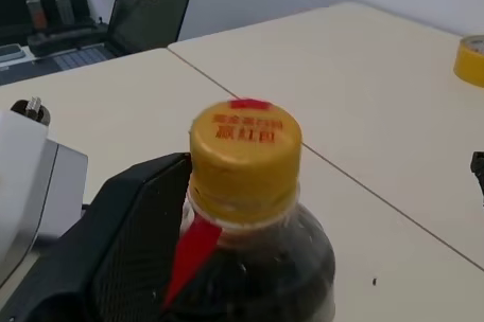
Question: Before I do anything, I need to know how wide the yellow cap located at [246, 141] is. [m]
Answer: 0.024 meters.

Question: The bottle located at [251, 308] — depth in m?
Answer: 0.109 meters.

